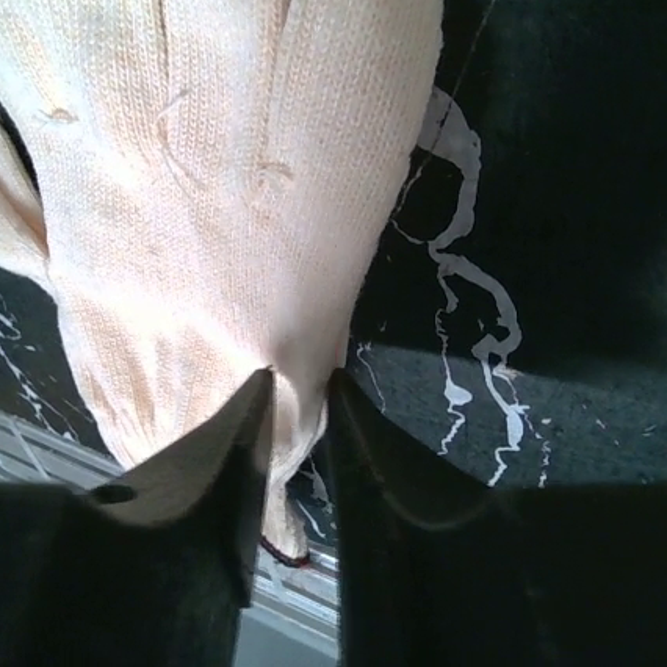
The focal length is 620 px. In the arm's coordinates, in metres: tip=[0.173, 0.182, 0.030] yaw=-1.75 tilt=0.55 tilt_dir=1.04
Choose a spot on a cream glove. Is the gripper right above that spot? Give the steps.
Cream glove: pixel (210, 83)
Where the gripper would land: (300, 381)
Gap right in the picture ≈ -0.022 m
Gap up in the picture ≈ 0.068 m
Picture right, in the arm's axes = (cos(yaw), sin(yaw)) = (cos(-1.75), sin(-1.75)) = (-0.178, -0.984)
Picture up, in the arm's axes = (-sin(yaw), cos(yaw)) = (0.984, -0.178)
Move = gap right * picture right + gap up * picture up = -0.022 * (-0.178, -0.984) + 0.068 * (0.984, -0.178) = (0.071, 0.010) m
Target = tip + move = (0.173, 0.182) + (0.071, 0.010) = (0.244, 0.192) m
Length of the move = sqrt(0.071^2 + 0.010^2) = 0.072 m
Lined up (within 0.02 m)? 0.072 >= 0.02, so no
